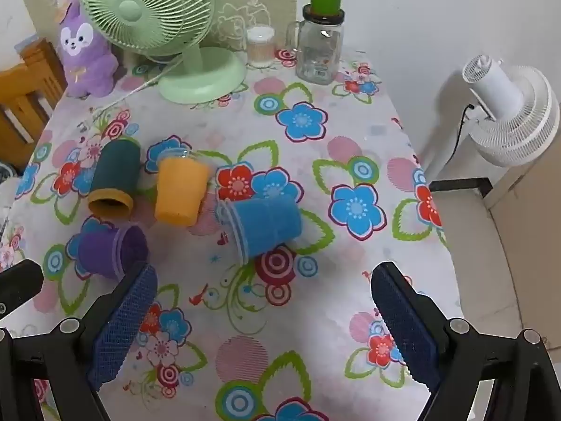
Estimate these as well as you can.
Operator: Moving sideways at a steady speed, the orange cup @ column 183, row 177 would exit the picture slowest by heading which way, right or left?
[a] right
[b] left
Robot: a
Operator: If the gripper were directly over the blue cup @ column 259, row 226 but should be over the purple plush toy, which way should it shift to correct the error, right or left?
[a] left
[b] right
Robot: a
Operator: If the blue cup @ column 259, row 226 were moved halfway toward the purple plush toy, would it then be left of the purple plush toy in the camera's view?
[a] no
[b] yes
Robot: a
Operator: Which direction should the purple plush toy be pushed, toward the camera or away from the camera, so it ends up the same distance from the lens as the blue cup @ column 259, row 226?
[a] toward the camera
[b] away from the camera
Robot: a
